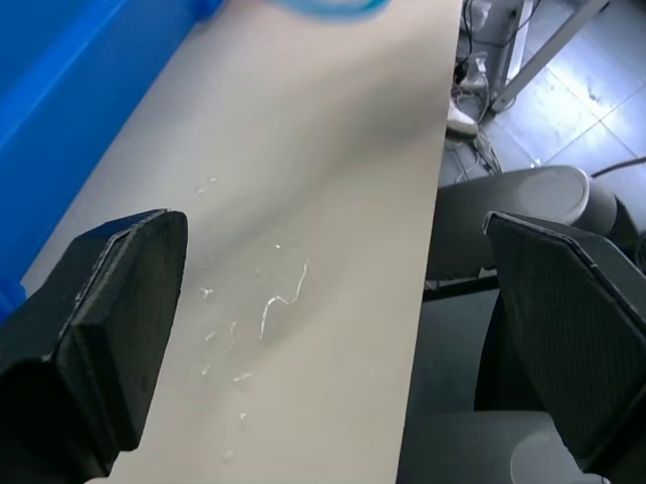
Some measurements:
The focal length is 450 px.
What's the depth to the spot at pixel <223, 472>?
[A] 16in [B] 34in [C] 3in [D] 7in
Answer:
D
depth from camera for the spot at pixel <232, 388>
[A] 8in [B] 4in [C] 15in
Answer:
A
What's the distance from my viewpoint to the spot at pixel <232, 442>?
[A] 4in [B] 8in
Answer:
B
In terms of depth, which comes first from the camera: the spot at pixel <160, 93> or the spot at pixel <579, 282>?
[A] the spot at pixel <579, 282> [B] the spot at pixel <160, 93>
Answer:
A
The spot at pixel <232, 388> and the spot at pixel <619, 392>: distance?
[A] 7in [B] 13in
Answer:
A
